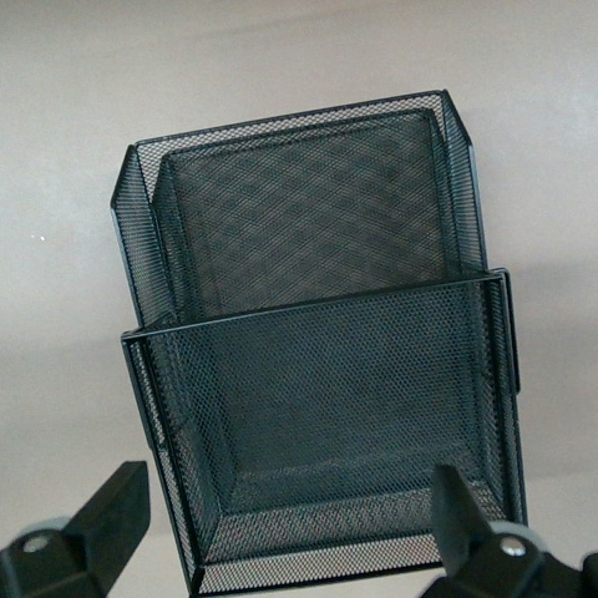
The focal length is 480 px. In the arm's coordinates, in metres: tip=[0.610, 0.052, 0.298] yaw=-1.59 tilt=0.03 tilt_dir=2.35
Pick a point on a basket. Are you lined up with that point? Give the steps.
Basket: pixel (324, 374)
Spot straight below the gripper: (319, 319)
Offset right in the picture ≈ 0.004 m
Offset up in the picture ≈ -0.052 m
Picture right, in the arm's axes = (cos(yaw), sin(yaw)) = (cos(-1.59), sin(-1.59)) = (-0.019, -1.000)
Picture up, in the arm's axes = (-sin(yaw), cos(yaw)) = (1.000, -0.019)
Move = offset right · picture right + offset up · picture up = 0.004 · (-0.019, -1.000) + (-0.052) · (1.000, -0.019) = (-0.052, -0.003) m
Target = tip + move = (0.610, 0.052) + (-0.052, -0.003) = (0.558, 0.049) m
Length of the move = √((-0.052)² + (-0.003)²) = 0.052 m
Lined up (within 0.02 m)? 0.052 ≥ 0.02, so no
